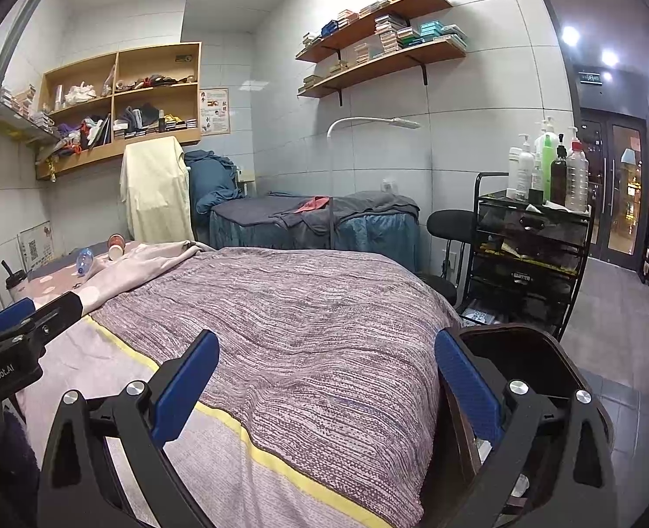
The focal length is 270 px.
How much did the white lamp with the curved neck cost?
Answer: I can't tell what the lamp cost from a photo.
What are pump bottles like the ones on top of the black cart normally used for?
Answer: They're normally used to dispense liquids such as lotion, soap or oil a little at a time.
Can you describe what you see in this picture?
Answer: Beyond my gripper's blue-padded fingers is a white-tiled room with cloth-covered beds, a curved white lamp, wooden wall shelves, a black cart topped with bottles, and glass-paned doors off to the right.
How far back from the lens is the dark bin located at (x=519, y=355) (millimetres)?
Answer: 356 mm.
